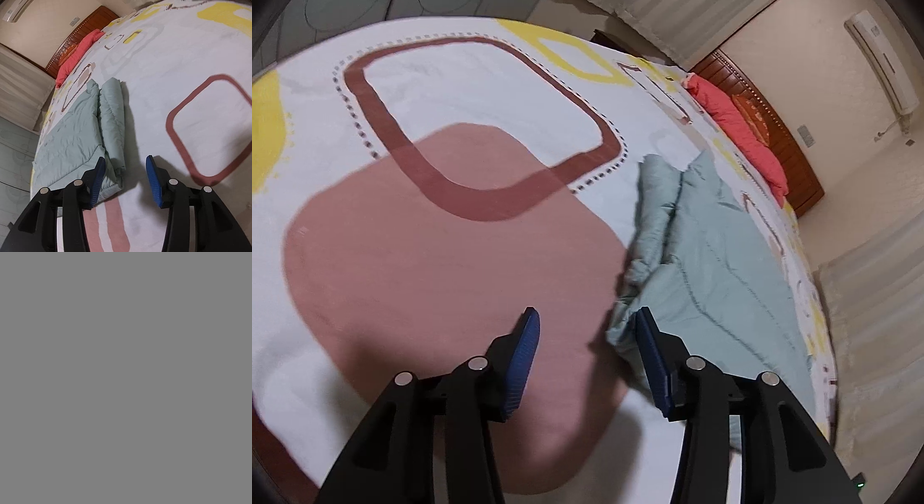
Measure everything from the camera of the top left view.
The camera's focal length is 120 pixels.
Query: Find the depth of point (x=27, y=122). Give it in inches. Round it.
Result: 73
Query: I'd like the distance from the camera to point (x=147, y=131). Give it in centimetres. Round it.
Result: 13
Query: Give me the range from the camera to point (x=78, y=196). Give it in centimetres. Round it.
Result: 6
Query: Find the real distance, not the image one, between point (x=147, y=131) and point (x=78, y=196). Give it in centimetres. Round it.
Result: 10
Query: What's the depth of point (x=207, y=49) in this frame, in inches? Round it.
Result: 4
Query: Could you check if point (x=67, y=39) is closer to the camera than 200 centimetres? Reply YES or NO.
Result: YES
